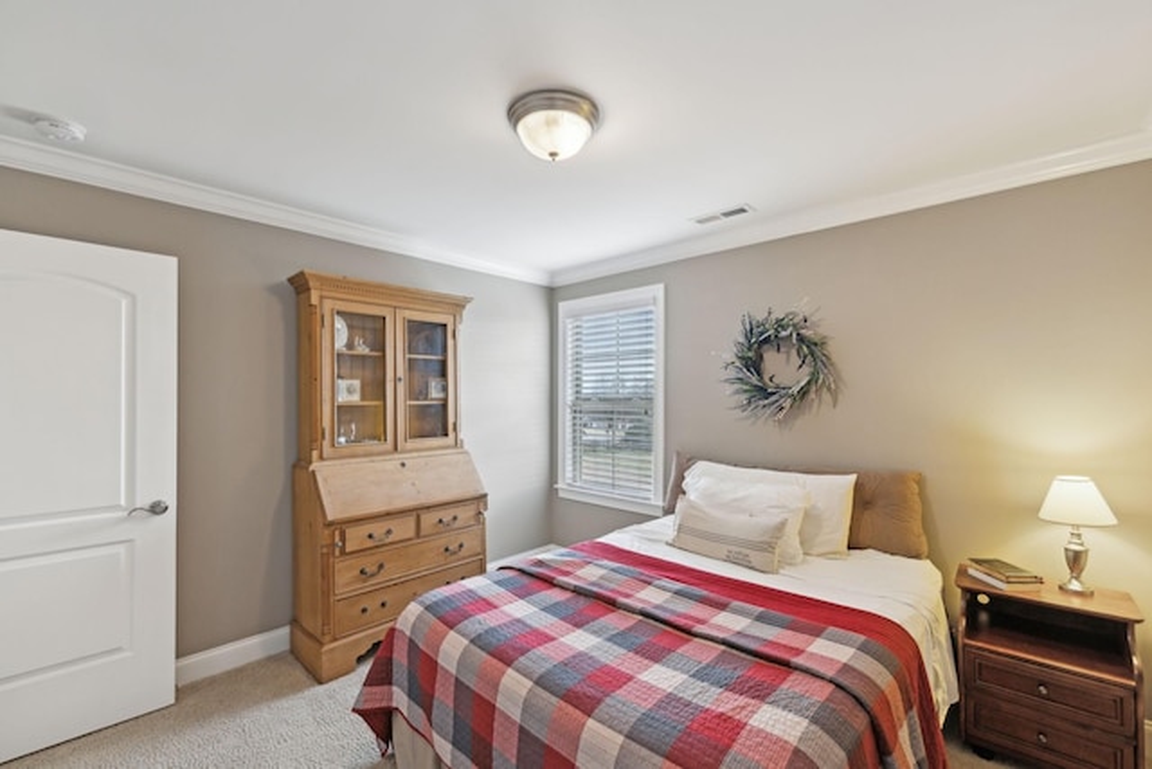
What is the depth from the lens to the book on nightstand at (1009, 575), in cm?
210.4
